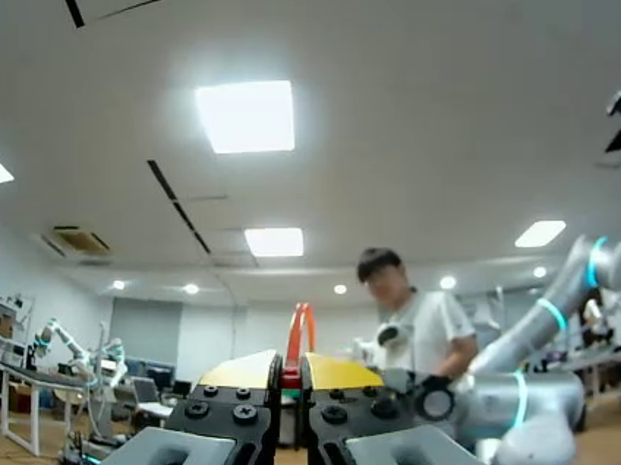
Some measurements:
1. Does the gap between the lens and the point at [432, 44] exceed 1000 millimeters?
yes
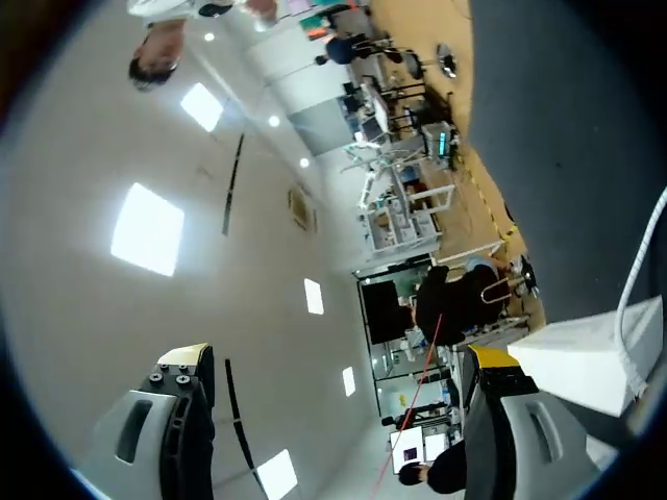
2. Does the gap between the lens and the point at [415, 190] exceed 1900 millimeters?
yes
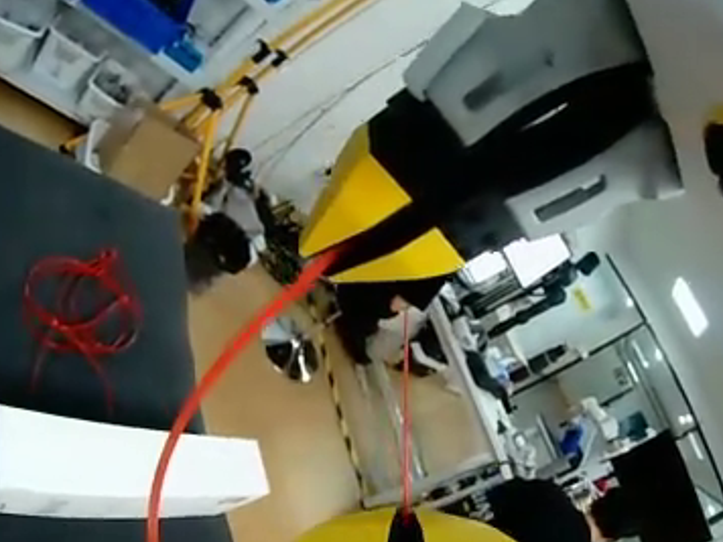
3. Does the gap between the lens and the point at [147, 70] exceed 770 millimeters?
yes
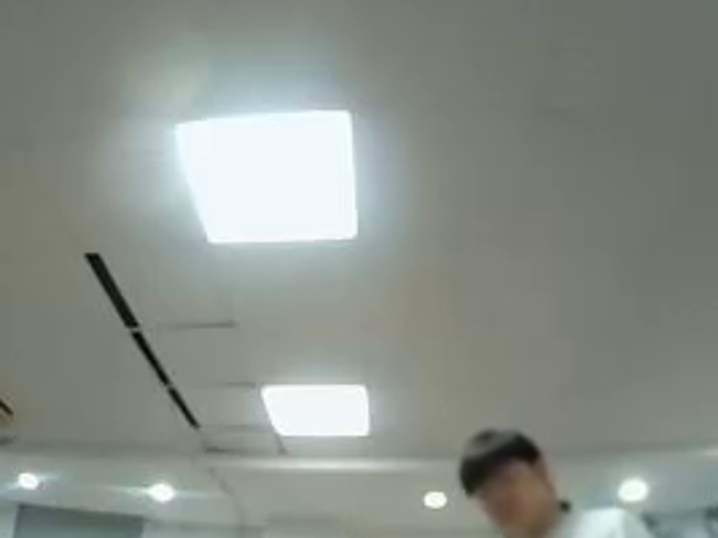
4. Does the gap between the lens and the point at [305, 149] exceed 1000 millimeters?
yes
